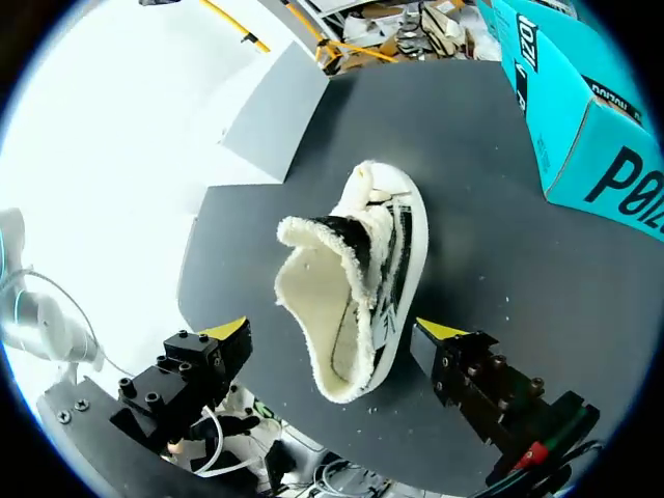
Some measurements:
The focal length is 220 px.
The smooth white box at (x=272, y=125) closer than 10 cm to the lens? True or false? false
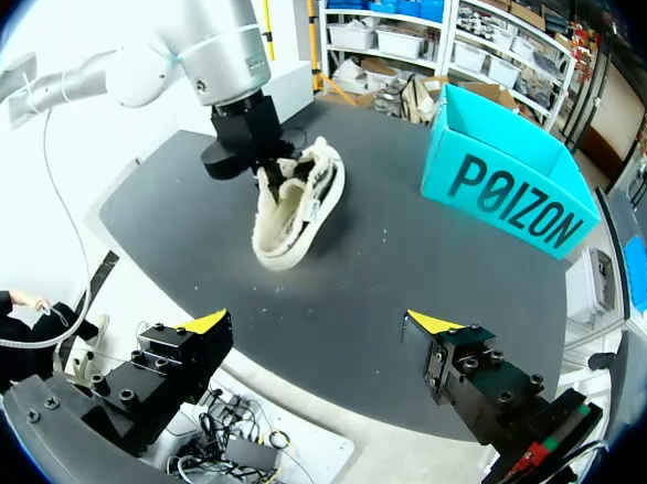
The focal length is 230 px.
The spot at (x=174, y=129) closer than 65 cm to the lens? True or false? false
